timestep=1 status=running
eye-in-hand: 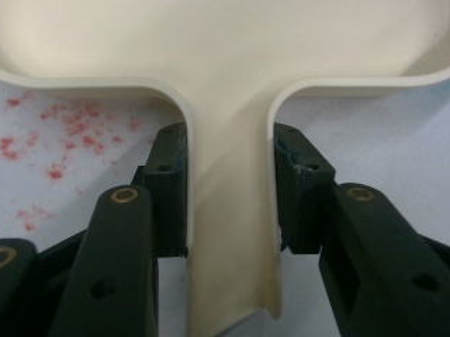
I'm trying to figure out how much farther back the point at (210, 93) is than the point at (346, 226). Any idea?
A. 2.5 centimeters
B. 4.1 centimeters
B
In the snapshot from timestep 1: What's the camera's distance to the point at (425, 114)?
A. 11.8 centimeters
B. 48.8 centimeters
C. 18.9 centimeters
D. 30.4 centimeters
A
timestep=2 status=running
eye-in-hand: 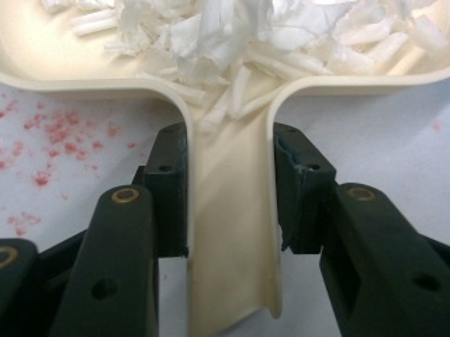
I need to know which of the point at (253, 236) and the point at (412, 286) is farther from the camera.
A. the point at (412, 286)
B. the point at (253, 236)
B
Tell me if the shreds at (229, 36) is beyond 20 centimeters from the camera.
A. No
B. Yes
A
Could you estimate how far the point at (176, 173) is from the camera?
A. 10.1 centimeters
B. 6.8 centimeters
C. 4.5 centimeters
B
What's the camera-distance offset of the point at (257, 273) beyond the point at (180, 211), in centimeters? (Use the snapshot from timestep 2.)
2.5 centimeters
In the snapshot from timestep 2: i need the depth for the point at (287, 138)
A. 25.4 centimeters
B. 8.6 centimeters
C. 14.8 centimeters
B
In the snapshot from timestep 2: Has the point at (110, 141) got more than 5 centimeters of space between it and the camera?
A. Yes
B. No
A
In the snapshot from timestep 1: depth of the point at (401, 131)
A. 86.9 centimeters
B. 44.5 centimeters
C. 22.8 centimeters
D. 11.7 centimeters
D
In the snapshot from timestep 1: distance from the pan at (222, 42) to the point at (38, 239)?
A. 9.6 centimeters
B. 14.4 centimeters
A
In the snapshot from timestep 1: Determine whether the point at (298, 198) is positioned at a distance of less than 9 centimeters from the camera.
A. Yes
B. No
A
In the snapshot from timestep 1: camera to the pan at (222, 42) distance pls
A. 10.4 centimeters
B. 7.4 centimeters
A
